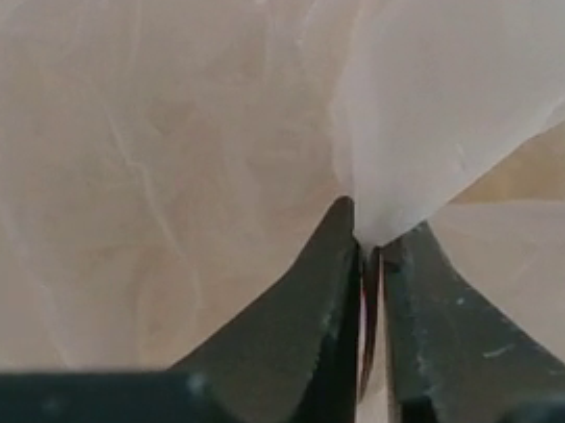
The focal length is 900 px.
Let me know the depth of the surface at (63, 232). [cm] I'd estimate 19.1 cm.
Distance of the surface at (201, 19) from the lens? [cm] Its depth is about 17.8 cm.
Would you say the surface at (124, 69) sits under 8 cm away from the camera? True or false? false
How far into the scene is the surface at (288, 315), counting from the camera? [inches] Maybe 3.8 in.
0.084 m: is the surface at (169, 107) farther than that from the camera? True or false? true
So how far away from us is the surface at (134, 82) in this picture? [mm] Estimated at 183 mm.
